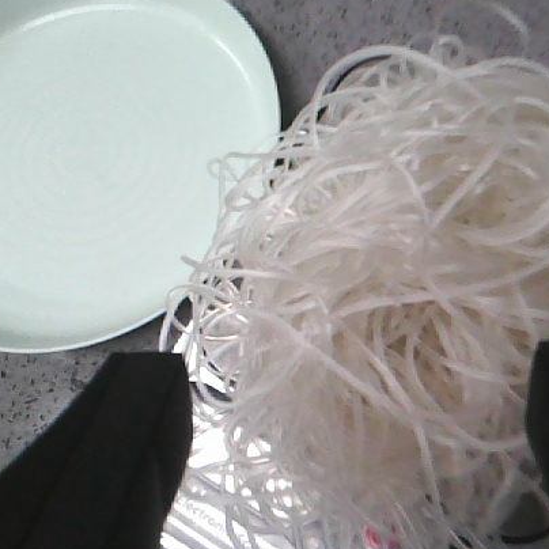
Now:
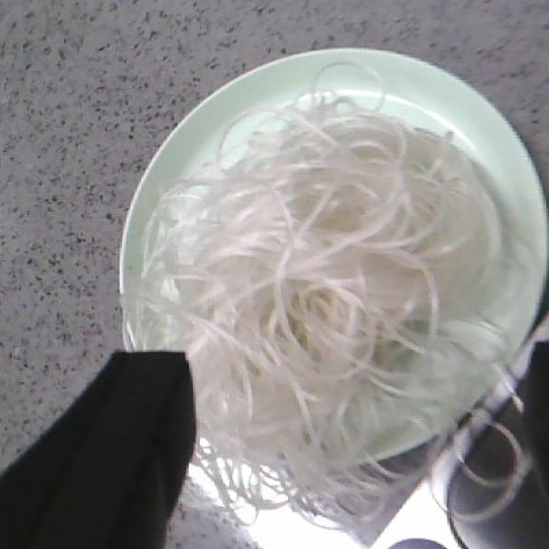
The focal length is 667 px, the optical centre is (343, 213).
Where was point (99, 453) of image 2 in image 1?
on the gripper
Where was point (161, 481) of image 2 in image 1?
on the gripper
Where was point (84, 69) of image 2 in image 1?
out of view
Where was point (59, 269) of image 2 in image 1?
out of view
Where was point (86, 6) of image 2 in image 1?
out of view
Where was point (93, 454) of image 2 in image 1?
on the gripper
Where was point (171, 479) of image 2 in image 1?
on the gripper
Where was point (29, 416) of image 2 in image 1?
out of view
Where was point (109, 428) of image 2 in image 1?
on the gripper
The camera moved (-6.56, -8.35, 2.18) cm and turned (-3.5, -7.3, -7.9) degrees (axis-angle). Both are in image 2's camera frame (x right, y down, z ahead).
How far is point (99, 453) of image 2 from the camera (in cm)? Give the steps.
In image 1: it moves with the camera, so can't triangulate
Estimated depth ≈ 8.1 cm
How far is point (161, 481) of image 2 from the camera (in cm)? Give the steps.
In image 1: it moves with the camera, so can't triangulate
Estimated depth ≈ 9.0 cm
